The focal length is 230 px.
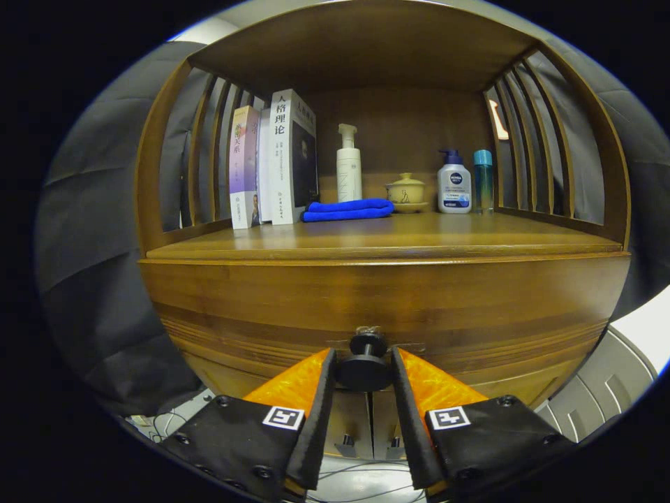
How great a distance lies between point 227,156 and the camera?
346mm

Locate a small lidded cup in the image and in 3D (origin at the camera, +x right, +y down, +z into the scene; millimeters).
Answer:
(406, 191), at (120, -119, 367)

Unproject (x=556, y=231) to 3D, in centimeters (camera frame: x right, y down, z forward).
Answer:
(23.1, -2.9, 15.5)

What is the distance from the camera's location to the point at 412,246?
13.3 centimetres

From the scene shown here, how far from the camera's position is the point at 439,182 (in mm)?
364

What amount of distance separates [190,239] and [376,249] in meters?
0.263

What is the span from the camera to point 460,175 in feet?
1.109

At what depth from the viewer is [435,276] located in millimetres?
125

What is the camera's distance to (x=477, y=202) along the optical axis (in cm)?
35.3

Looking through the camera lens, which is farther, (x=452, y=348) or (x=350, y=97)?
(x=350, y=97)

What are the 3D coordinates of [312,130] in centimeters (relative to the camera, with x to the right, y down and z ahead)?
(-5.6, -28.4, 41.0)

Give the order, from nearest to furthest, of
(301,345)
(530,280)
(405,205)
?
(530,280) → (301,345) → (405,205)

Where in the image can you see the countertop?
[377, 241]

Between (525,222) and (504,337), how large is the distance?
20.7 centimetres

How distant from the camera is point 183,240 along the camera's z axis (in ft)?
0.885

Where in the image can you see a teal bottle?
[483,178]

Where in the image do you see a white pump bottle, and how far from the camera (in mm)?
(349, 166), 367 mm

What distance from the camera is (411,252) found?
0.424 feet

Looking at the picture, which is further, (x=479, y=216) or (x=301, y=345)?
(x=479, y=216)

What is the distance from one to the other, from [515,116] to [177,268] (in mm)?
565

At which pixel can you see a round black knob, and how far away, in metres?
(365, 363), 0.114 metres

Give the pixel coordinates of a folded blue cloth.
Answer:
(350, 209)

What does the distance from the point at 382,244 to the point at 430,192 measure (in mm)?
364
